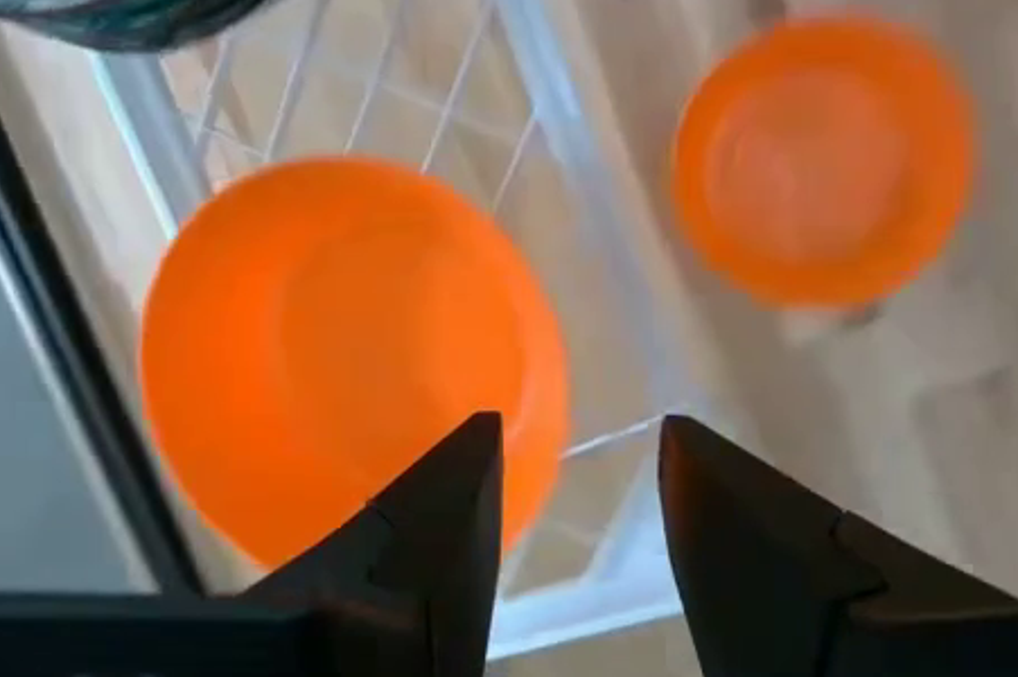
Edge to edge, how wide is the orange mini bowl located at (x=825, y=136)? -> 11.8 cm
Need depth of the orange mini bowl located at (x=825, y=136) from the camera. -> 33.6 cm
